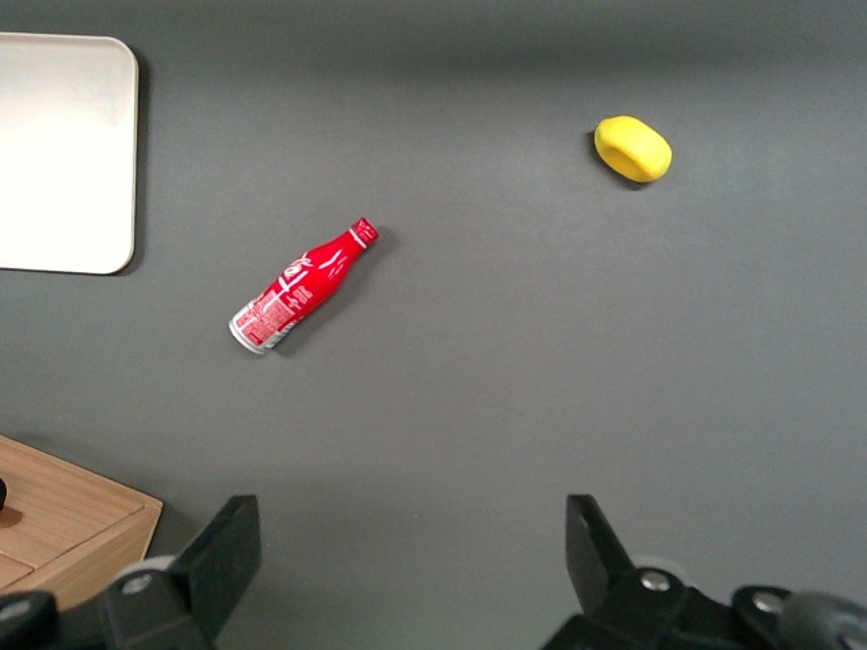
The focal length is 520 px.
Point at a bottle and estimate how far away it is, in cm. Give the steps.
Location: (314, 276)
Edge pixels: (241, 343), (370, 225)
Size in the image = sqrt((370 - 241)**2 + (343 - 225)**2) = 175 px
Real size ~ 19.0 cm
Distance from the camera = focal length * real size / size in the image = 520 * 19.0 / 175 = 56.5 cm
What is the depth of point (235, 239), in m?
0.60
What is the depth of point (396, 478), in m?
0.60
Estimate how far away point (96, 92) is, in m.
0.60
